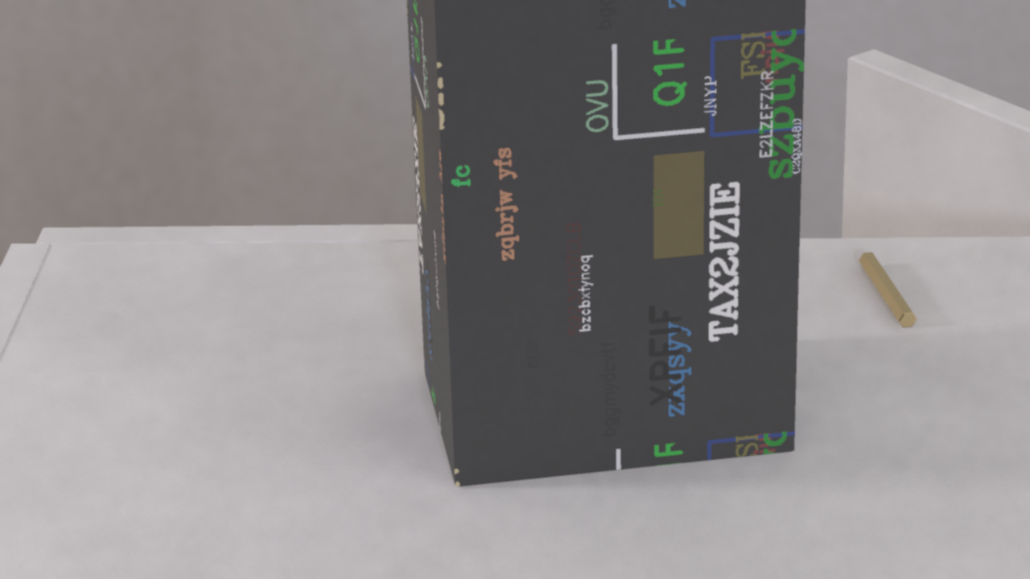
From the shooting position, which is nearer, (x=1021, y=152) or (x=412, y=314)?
(x=412, y=314)

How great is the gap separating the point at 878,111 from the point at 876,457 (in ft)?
0.97

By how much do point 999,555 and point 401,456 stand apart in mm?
172

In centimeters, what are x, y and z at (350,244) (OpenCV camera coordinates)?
(-5.5, -1.5, 86.9)

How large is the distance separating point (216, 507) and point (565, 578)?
0.10 meters

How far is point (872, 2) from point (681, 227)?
2.75 metres

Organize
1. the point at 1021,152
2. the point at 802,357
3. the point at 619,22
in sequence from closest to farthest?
the point at 619,22 → the point at 802,357 → the point at 1021,152

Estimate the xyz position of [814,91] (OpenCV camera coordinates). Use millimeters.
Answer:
(402, -266, 3477)

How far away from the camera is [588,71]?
0.68 meters

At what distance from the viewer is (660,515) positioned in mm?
710

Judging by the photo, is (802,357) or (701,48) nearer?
(701,48)

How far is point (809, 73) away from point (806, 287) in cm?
266.9

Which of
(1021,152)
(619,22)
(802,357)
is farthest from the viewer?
(1021,152)

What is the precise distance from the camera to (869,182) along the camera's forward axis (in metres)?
1.02

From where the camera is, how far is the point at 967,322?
807mm

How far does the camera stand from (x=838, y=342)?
2.618 feet

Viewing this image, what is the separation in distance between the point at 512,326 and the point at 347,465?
2.76 inches

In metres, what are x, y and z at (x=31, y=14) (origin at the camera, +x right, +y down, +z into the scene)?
(-0.702, -0.400, 3.763)

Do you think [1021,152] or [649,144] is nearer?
[649,144]

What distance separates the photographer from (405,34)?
360.9 cm

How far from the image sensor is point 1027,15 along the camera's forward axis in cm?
334.9

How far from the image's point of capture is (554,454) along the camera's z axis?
72.6cm

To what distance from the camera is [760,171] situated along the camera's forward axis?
2.287ft
